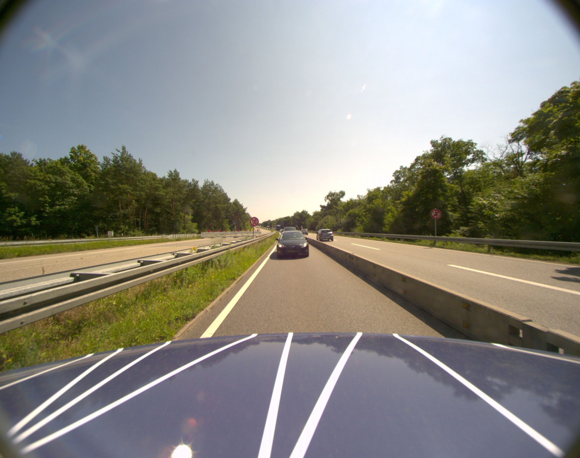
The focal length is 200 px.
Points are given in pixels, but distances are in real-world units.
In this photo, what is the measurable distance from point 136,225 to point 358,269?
156ft

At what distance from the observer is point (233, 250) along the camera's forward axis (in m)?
9.43

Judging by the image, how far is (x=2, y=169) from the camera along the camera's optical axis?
92.4ft

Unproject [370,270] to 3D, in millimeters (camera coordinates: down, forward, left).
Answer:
(1140, 5884, -2306)

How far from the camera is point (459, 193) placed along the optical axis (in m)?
29.6

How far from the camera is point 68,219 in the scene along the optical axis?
1302 inches

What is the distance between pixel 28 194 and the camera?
29.5 meters

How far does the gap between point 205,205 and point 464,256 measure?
2414 inches

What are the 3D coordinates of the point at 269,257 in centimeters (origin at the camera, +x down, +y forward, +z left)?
(160, 1243, 131)

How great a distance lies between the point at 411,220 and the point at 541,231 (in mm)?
14538

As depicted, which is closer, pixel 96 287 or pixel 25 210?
pixel 96 287

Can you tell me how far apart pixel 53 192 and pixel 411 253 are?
47108 mm

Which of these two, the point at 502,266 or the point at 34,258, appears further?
the point at 34,258

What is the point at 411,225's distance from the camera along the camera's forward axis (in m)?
26.0

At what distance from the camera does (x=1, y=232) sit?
93.1 feet

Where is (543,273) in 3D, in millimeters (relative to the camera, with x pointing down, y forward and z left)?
(1395, 6666, -8271)

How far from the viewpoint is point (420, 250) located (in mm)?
13874

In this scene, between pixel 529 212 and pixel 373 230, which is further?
pixel 373 230

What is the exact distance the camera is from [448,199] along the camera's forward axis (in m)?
24.4

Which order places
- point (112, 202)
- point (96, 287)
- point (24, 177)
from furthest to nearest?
point (112, 202), point (24, 177), point (96, 287)

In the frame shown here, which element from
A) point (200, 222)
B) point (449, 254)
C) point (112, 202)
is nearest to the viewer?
point (449, 254)

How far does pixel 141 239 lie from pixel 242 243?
49.6ft

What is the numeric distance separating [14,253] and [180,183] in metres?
36.8
